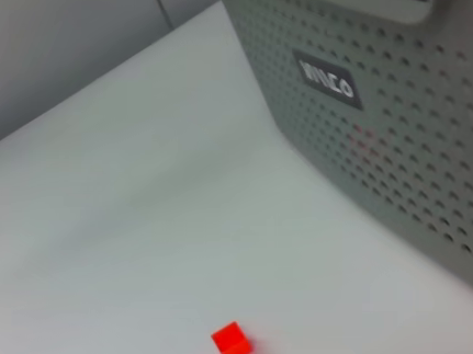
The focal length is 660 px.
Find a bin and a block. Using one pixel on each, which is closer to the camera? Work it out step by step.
Bin: at (393, 104), depth ≈ 27.0 cm
Block: at (231, 342), depth ≈ 34.2 cm
Comparison: 27.0 < 34.2
Closer to the camera: bin
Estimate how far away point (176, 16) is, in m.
0.75
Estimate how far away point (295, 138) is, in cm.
43.3
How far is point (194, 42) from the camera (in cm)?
67.9
